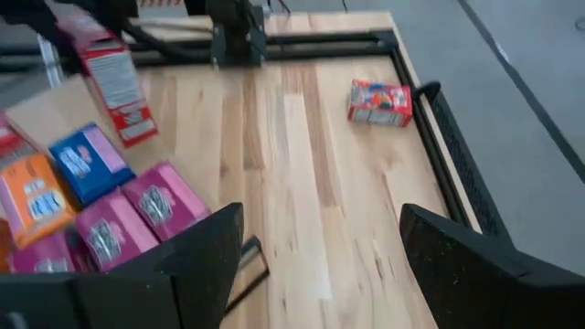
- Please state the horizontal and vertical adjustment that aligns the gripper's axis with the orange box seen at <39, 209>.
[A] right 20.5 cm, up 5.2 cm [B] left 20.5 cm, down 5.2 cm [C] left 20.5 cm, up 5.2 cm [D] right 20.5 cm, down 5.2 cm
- [B] left 20.5 cm, down 5.2 cm
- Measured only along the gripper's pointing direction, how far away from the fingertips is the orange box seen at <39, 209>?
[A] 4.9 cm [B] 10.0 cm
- [B] 10.0 cm
